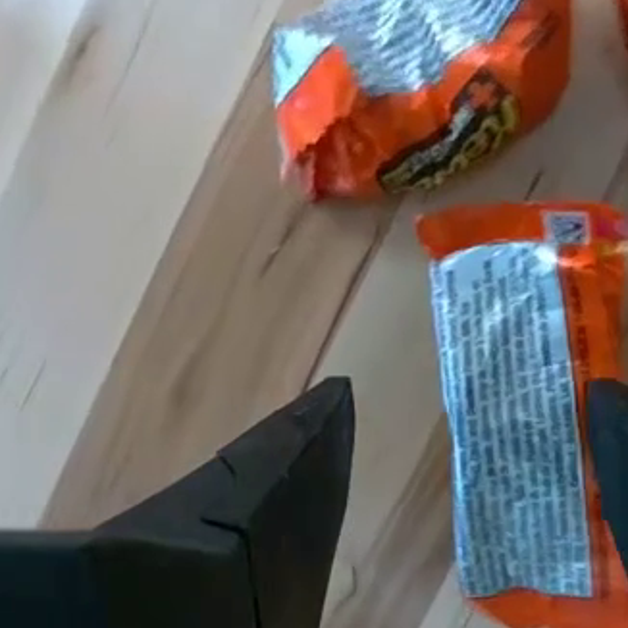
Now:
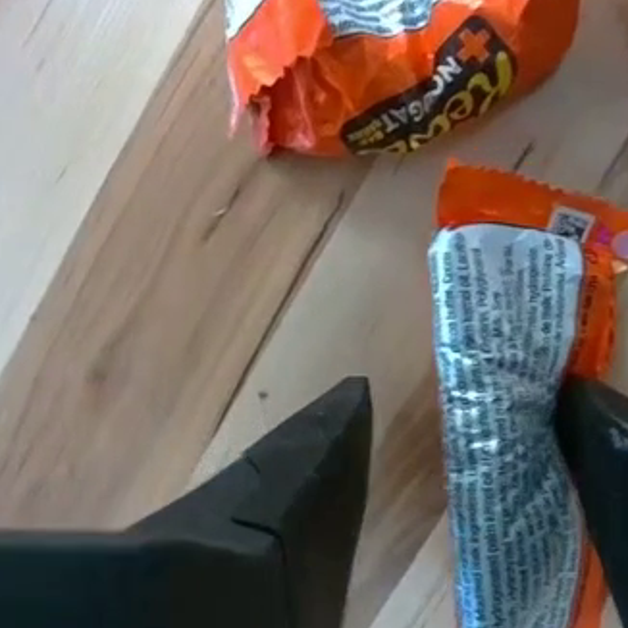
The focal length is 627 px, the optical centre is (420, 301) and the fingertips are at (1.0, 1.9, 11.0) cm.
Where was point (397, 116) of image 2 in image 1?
[422, 158]
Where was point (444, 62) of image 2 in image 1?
[458, 111]
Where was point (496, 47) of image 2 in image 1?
[502, 94]
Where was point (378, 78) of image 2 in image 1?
[404, 127]
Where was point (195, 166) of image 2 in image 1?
[252, 212]
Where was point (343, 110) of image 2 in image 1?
[377, 157]
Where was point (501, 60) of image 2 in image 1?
[508, 104]
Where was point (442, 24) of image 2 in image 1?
[454, 78]
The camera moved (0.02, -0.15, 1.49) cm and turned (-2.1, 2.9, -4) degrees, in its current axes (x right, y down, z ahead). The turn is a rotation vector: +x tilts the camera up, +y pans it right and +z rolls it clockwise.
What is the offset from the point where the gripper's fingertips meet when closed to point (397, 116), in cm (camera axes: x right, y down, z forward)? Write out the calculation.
Same point in image 1: (422, 158)
Lens distortion: small
Corrected for the turn = (422, 158) rotated by (2.1, -2.9, 4) degrees = (401, 133)
Disparity in y = 133 - 116 = 17 px
Pixels from centre = 133 - 301 = -168 px
Depth = (focal length × move down - pixels from centre × move ahead) / disparity = (627 × (-0.15) - (-168) × 1.49) / 17 = (-94.05 - (-250.32)) / 17 = 156.27 / 17 = 9.2 cm
Right of the camera = (x - centre x) × depth / focal length = (397 - 420) × 9.2 / 627 = -0.3 cm
Down from the camera = (y - centre y) × depth / focal length = (116 - 301) × 9.2 / 627 = -2.7 cm
Offset = (right, down, depth) - fingertips = (-0.3, -2.7, 9.2) - (1.0, 1.9, 11.0) = (-1.3, -4.6, -1.8) cm
Would the fingertips close on that exact spot? no
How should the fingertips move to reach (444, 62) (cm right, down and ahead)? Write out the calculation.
Same point in image 1: (458, 111)
Lens distortion: small
Corrected for the turn = (458, 111) rotated by (2.1, -2.9, 4) degrees = (441, 88)
Disparity in y = 88 - 62 = 26 px
Pixels from centre = 88 - 301 = -213 px
Depth = (focal length × move down - pixels from centre × move ahead) / disparity = (627 × (-0.15) - (-213) × 1.49) / 26 = (-94.05 - (-317.37)) / 26 = 223.32 / 26 = 8.6 cm
Right of the camera = (x - centre x) × depth / focal length = (444 - 420) × 8.6 / 627 = 0.3 cm
Down from the camera = (y - centre y) × depth / focal length = (62 - 301) × 8.6 / 627 = -3.3 cm
Offset = (right, down, depth) - fingertips = (0.3, -3.3, 8.6) - (1.0, 1.9, 11.0) = (-0.7, -5.2, -2.4) cm
Would the fingertips close on that exact spot? no
